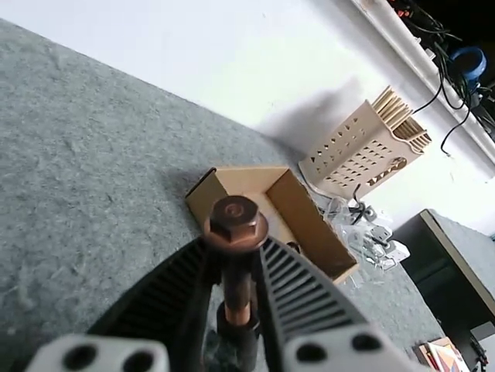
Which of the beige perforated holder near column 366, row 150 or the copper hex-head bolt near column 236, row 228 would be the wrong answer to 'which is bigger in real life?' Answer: The copper hex-head bolt.
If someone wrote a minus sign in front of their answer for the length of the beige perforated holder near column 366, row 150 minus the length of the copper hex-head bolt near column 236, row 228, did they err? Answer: Yes.
